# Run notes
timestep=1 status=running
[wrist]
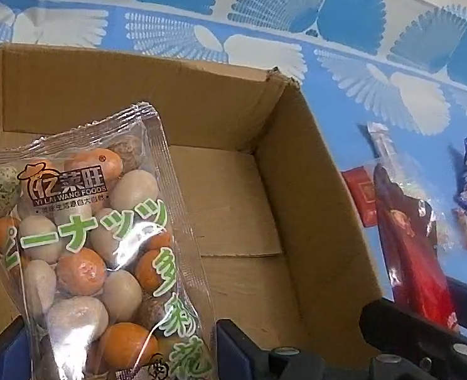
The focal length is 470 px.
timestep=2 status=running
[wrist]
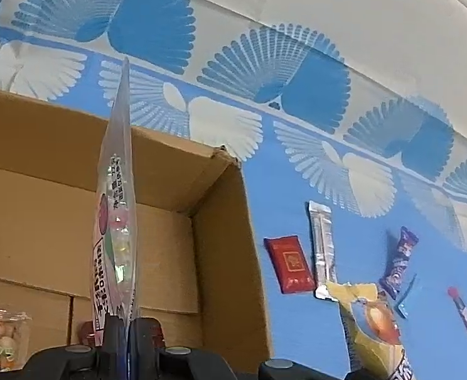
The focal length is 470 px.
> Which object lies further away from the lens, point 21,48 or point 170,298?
Point 21,48 sits farther back.
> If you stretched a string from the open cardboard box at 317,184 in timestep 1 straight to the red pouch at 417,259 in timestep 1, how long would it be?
Around 216 millimetres, point to point.
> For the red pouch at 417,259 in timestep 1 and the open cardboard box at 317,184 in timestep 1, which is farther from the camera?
That's the open cardboard box.
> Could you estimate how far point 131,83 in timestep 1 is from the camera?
That's 403 millimetres.
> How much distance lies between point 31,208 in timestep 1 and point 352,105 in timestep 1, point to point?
My estimate is 596 millimetres.
